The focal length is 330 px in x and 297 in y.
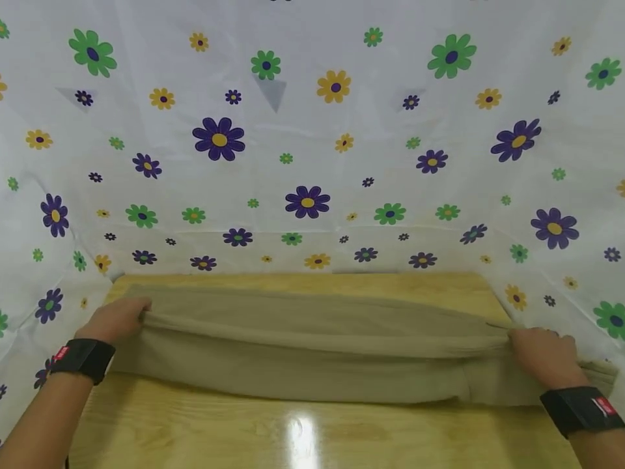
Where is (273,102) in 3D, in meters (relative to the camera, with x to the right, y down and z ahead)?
(-0.069, -0.258, 0.585)

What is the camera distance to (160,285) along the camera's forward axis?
2.769 feet

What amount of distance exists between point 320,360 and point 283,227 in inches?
13.18

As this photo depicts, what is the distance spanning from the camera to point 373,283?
91.7cm

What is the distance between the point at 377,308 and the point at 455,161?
41.4 cm

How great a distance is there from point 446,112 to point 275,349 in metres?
0.588

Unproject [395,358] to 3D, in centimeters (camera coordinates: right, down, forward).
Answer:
(15.4, 25.6, 63.1)

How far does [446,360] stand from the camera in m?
0.627

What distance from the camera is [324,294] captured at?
86.5 centimetres

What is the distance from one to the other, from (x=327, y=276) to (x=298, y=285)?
0.087 m

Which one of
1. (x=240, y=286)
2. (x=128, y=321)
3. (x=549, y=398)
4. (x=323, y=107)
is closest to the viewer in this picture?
(x=549, y=398)

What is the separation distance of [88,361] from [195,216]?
1.282 feet

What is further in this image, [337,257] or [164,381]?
[337,257]

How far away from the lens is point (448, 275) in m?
0.937

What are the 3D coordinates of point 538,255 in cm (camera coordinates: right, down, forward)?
(48.6, 5.1, 74.6)

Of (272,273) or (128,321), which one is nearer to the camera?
(128,321)

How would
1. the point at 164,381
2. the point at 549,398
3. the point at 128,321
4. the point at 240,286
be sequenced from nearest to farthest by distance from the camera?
1. the point at 549,398
2. the point at 128,321
3. the point at 164,381
4. the point at 240,286

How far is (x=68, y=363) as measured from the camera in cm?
42.7

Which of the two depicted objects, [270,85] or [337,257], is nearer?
[270,85]

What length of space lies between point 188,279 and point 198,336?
303mm

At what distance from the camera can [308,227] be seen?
79.5cm

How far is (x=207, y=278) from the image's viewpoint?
0.889m

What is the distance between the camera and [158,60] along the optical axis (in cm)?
52.5
